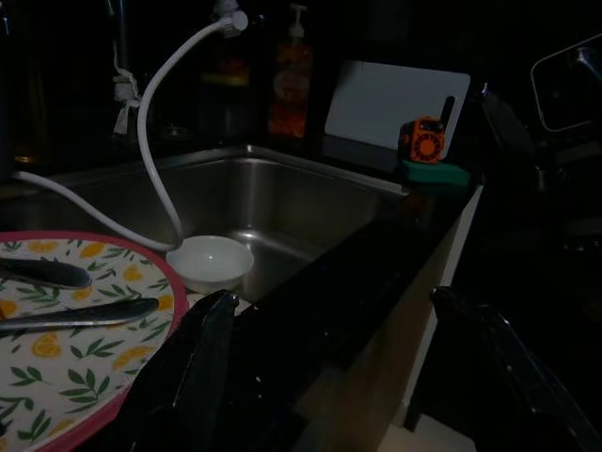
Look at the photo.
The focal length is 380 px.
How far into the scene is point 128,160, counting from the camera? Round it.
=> Roughly 54 centimeters
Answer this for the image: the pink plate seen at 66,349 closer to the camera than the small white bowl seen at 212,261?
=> Yes
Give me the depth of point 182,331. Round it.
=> Roughly 8 centimeters
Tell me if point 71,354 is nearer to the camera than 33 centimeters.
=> Yes
